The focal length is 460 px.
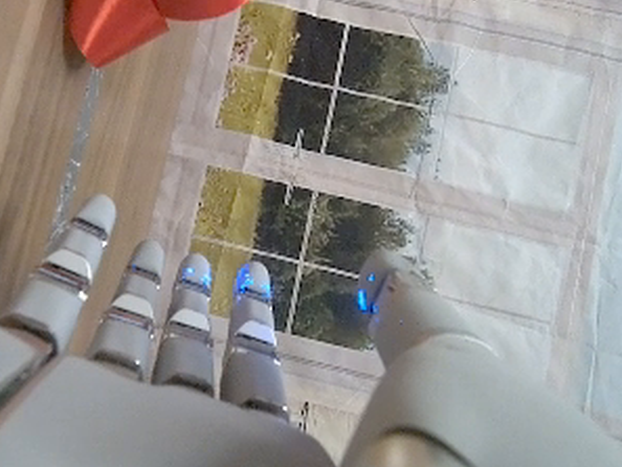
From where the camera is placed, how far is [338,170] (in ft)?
1.82

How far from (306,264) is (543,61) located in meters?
0.36

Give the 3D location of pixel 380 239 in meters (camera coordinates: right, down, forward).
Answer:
(0.073, 0.009, 0.551)

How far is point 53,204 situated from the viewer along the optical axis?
229mm

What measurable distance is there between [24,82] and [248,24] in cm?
42.2

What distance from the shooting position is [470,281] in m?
0.56

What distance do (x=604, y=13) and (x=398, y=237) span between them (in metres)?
0.35

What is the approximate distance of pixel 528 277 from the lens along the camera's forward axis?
576mm

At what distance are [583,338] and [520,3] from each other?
1.204 feet

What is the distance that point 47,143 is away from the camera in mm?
210

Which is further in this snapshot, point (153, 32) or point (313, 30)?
point (313, 30)

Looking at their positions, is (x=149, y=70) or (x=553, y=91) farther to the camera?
(x=553, y=91)

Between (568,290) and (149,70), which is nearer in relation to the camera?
(149,70)

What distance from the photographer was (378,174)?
0.56 meters

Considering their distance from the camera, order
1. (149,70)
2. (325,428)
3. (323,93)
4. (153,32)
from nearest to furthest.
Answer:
1. (153,32)
2. (149,70)
3. (325,428)
4. (323,93)

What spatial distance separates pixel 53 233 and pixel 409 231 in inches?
16.00

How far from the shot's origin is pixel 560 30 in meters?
0.62

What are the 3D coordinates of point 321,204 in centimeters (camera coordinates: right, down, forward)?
(0.7, -2.9, 54.4)

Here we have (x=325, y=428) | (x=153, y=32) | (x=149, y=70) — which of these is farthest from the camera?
(x=325, y=428)

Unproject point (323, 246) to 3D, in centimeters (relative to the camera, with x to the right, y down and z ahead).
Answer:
(1.0, 1.5, 53.8)

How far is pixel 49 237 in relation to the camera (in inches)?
9.13

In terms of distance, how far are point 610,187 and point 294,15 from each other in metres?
0.41

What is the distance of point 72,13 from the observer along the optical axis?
8.07 inches
